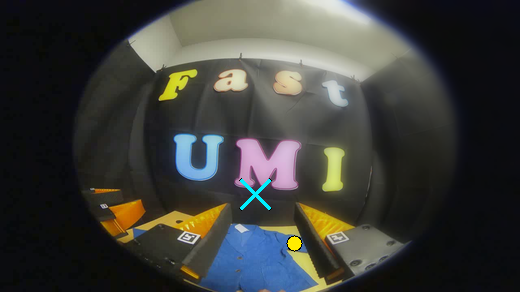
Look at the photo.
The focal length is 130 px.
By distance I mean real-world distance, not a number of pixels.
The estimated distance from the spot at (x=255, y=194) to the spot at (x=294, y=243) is 15in.
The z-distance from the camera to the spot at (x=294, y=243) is 19in.
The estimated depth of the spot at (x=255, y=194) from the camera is 27in.
